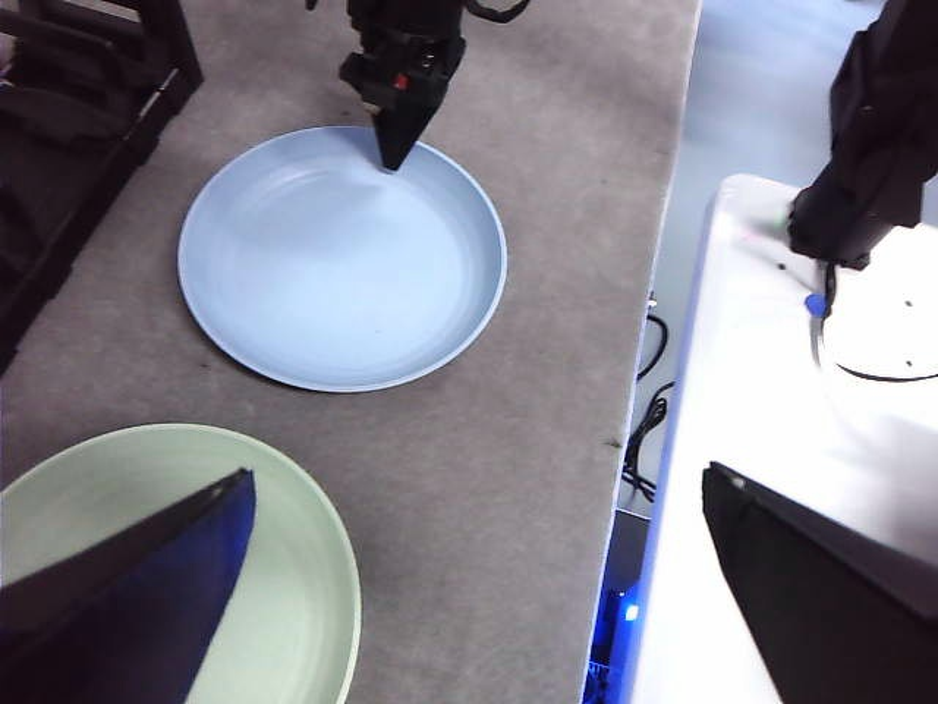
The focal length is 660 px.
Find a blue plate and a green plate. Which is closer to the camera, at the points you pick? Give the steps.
Blue plate: at (337, 272), depth ≈ 43.3 cm
Green plate: at (285, 646), depth ≈ 33.1 cm
Depths: 33.1 < 43.3
Closer: green plate
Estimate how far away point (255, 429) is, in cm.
38.3
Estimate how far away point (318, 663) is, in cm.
32.5
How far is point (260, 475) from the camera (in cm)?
35.5
